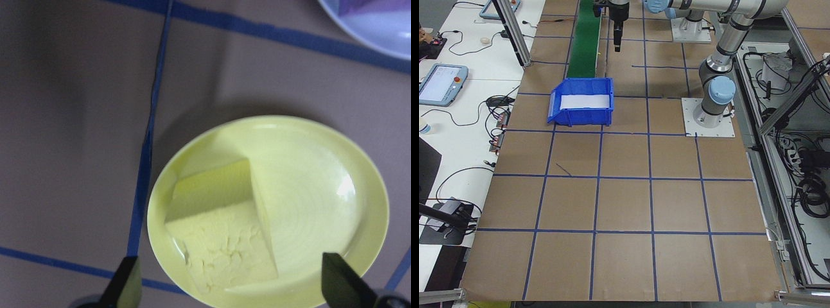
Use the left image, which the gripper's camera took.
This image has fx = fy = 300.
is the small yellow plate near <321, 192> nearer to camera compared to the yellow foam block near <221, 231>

No.

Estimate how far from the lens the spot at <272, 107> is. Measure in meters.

0.215m.

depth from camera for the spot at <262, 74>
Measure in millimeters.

206mm.

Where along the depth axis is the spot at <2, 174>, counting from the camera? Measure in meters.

0.251m.

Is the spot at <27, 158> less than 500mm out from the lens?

Yes.

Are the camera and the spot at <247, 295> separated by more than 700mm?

No.

